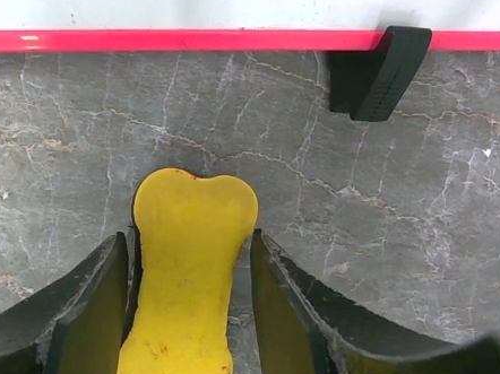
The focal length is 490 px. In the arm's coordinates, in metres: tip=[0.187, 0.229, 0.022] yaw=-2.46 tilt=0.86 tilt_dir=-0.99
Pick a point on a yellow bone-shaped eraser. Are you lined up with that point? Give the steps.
Yellow bone-shaped eraser: at (195, 214)
Spot straight below the gripper: (189, 245)
Offset right in the image ~ 0.001 m
Offset up in the image ~ 0.009 m
Image right, in the arm's axes = (cos(yaw), sin(yaw)) = (cos(-2.46), sin(-2.46)) = (-0.777, -0.630)
Image up, in the arm's axes = (-sin(yaw), cos(yaw)) = (0.630, -0.777)
Move = offset right * image right + offset up * image up = 0.001 * (-0.777, -0.630) + 0.009 * (0.630, -0.777) = (0.005, -0.008) m
New position = tip + move = (0.187, 0.229) + (0.005, -0.008) = (0.192, 0.221) m
Length of the move = sqrt(0.005**2 + (-0.008)**2) = 0.009 m
Lined up (within 0.02 m)? 0.009 < 0.02, so yes
